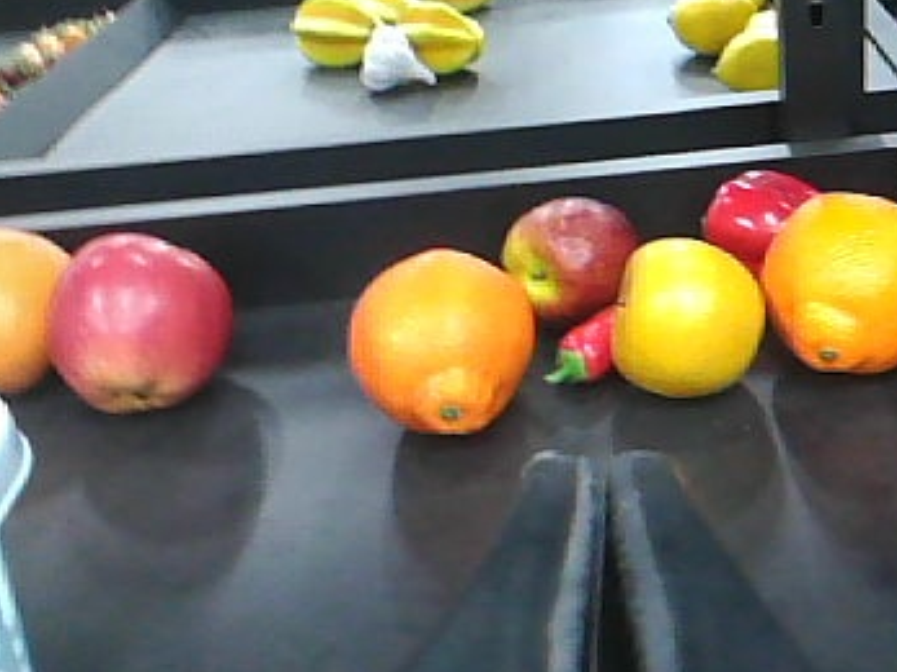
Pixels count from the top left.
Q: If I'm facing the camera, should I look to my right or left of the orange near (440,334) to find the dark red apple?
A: right
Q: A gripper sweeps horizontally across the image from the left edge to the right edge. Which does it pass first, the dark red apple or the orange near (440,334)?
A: the dark red apple
